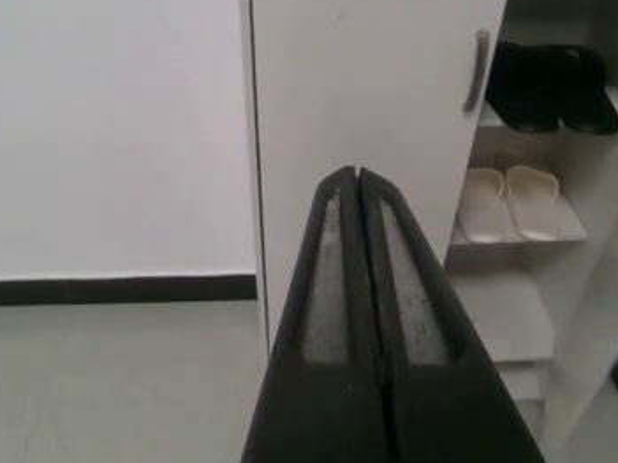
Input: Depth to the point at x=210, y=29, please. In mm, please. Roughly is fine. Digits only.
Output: 776
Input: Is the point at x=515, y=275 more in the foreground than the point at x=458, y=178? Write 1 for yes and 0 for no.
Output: 0
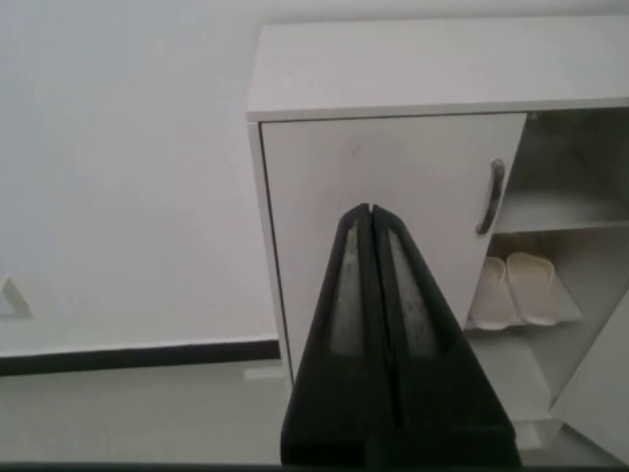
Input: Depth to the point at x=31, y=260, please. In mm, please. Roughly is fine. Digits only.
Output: 799
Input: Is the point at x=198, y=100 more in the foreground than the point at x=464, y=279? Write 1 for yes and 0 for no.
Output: 0
